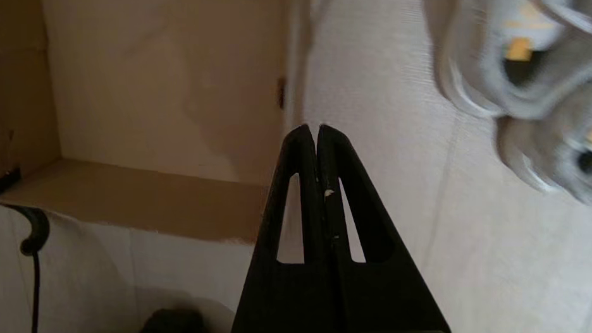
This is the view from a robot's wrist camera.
[request] Tell me how far into the scene the spot at (128, 268) sits, measured from the camera. (Unit: cm)
[reply] ~61.0cm
[request] Compute the norm of the vector from the spot at (26, 58) to the spot at (128, 268). (Unit: cm)
[reply] ~32.5cm
[request] If you stretched a string from the spot at (270, 49) straight to the spot at (19, 67), how long would it be in cm?
[reply] ~29.2cm
[request] What distance separates the spot at (37, 204) from the camera in cm?
[reply] ~43.6cm
[request] how far between the spot at (37, 204) and the spot at (187, 43)
(Unit: cm)
[reply] ~24.3cm
[request] depth from camera for the spot at (215, 81)
(Unit: cm)
[reply] ~47.5cm
